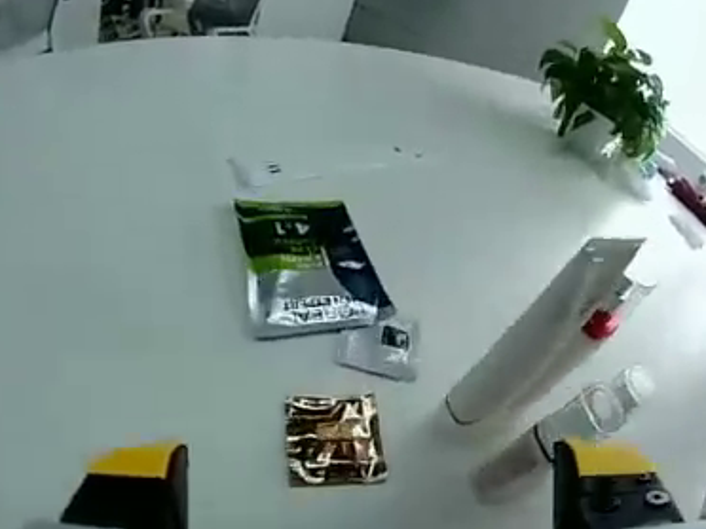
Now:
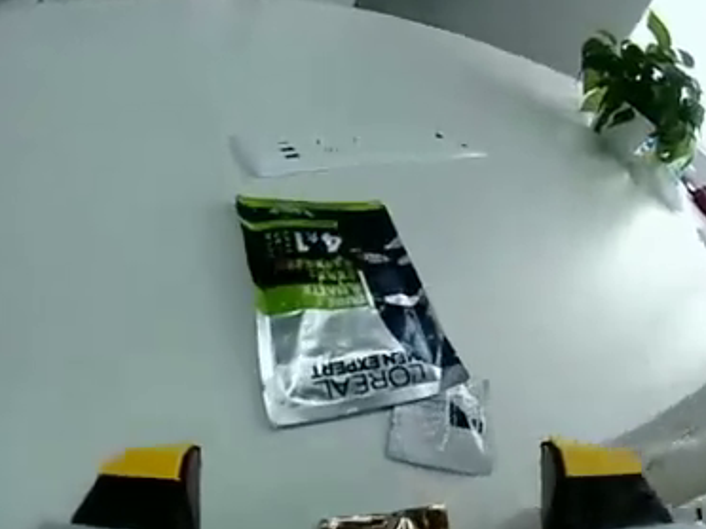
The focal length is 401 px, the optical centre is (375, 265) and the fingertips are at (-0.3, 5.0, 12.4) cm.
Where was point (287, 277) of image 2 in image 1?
[269, 250]
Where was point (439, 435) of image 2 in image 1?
[373, 350]
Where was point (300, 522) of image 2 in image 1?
[271, 399]
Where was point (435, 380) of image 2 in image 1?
[372, 314]
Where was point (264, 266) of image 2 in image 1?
[254, 244]
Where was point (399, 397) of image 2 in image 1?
[345, 324]
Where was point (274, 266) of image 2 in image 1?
[260, 244]
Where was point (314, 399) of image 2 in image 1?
[284, 322]
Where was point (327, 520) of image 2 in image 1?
[289, 397]
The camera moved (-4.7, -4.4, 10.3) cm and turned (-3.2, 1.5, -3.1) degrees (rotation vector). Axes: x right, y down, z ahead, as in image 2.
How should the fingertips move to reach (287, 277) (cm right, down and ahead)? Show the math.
Match in image 1: (269, 250)
Lens distortion: small
Without the rotation = (269, 250) rotated by (3.2, -1.5, 3.1) degrees = (259, 221)
Disparity in y = 221 − 277 = -56 px
Pixels from centre = 221 − 265 = -44 px
Depth = (focal length × move down − pixels from centre × move ahead) / disparity = (401 × (-4.4) − (-44) × 10.3) / (-56) = (-1764.4 − (-453.2)) / (-56) = -1311.2 / (-56) = 23.4 cm
Right of the camera = (x − centre x) × depth / focal length = (287 − 375) × 23.4 / 401 = -5.1 cm
Down from the camera = (y − centre y) × depth / focal length = (277 − 265) × 23.4 / 401 = 0.7 cm
From the fingertips = (right, down, depth) − fingertips = (-5.1, 0.7, 23.4) − (-0.3, 5.0, 12.4) = (-4.8, -4.3, 11.0) cm
Between the fingers? no
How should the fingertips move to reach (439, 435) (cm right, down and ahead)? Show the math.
Match in image 1: (373, 350)
Lens distortion: too large to triangulate
Depth ≈ 20.1 cm
Right of the camera ≈ 3.5 cm
Down from the camera ≈ 9.2 cm
From the fingertips = (right, down, depth) − fingertips = (3.5, 9.2, 20.1) − (-0.3, 5.0, 12.4) = (3.8, 4.2, 7.7) cm
Between the fingers? no
